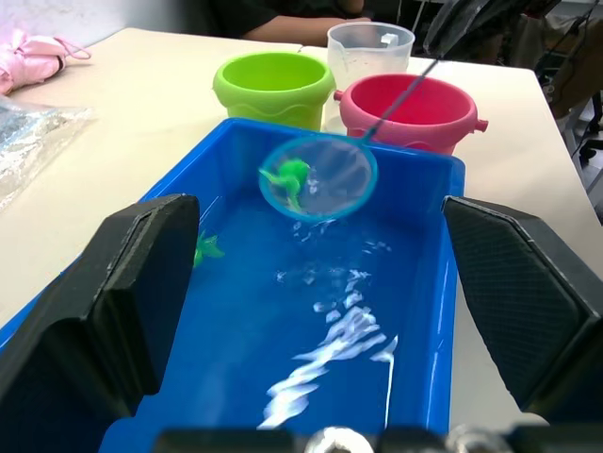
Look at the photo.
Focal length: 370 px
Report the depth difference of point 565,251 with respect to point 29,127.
-0.34 m.

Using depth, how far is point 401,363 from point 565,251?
0.16 m.

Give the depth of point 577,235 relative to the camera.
0.31 m.

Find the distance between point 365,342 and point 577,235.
0.22 m.

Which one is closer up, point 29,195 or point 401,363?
Point 401,363.

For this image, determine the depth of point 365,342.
0.22 m.

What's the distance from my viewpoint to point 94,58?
0.65 m.

